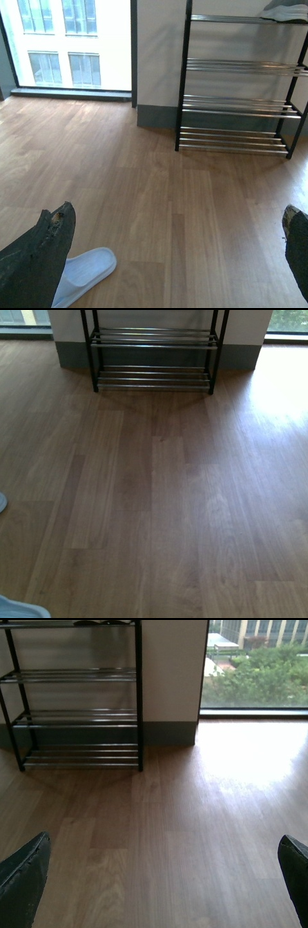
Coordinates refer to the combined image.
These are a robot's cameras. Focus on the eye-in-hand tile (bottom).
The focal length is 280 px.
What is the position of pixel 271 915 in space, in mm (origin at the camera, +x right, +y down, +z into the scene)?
(255, 306, 596)

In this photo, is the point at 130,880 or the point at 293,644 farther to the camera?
the point at 293,644

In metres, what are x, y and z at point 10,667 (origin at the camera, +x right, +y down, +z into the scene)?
(-0.554, -0.413, 1.042)

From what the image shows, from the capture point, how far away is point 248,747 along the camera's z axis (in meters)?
1.26

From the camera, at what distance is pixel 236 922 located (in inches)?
22.84

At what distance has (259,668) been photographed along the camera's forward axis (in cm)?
149.7

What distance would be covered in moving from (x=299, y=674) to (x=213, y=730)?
59.2 centimetres

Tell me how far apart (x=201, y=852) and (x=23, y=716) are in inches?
36.16

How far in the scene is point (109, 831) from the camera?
2.625ft

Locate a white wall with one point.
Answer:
(174, 667)

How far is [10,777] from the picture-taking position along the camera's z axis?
3.369ft

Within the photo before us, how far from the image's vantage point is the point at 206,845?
758 millimetres

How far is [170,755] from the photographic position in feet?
3.90

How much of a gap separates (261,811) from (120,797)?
460 mm

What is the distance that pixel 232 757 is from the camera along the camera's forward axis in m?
1.17

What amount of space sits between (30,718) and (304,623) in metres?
1.39

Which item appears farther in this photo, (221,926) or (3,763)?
(3,763)
